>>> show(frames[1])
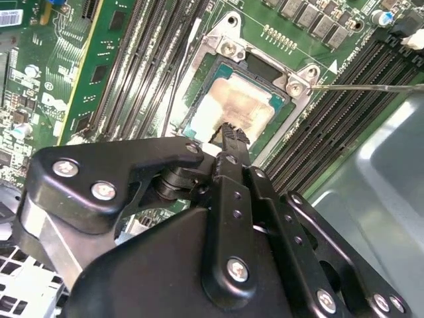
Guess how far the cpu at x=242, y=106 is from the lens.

6.3 in

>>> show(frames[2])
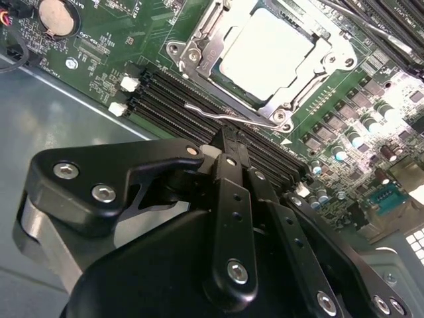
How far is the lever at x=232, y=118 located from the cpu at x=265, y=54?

1.9 in

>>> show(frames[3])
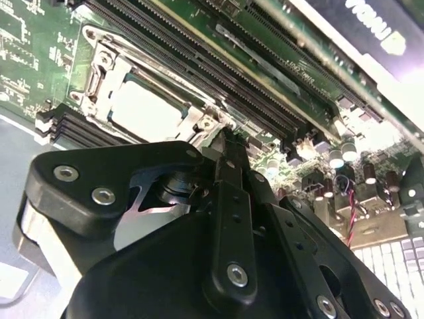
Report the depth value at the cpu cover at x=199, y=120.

6.5 in

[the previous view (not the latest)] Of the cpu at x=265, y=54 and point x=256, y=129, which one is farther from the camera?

Point x=256, y=129

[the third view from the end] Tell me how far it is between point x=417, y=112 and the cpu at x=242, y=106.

4.2 in

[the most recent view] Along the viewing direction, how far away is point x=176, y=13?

3.6 in

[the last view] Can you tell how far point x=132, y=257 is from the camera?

2.5 in

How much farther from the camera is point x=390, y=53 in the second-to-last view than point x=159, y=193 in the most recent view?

1.8 in

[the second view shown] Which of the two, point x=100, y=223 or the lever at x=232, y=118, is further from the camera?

The lever at x=232, y=118

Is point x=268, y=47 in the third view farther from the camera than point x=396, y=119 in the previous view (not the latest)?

Nope

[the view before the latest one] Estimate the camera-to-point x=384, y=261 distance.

7.3 in

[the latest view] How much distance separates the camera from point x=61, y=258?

2.6 in

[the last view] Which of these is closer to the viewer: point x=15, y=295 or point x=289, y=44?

Point x=289, y=44

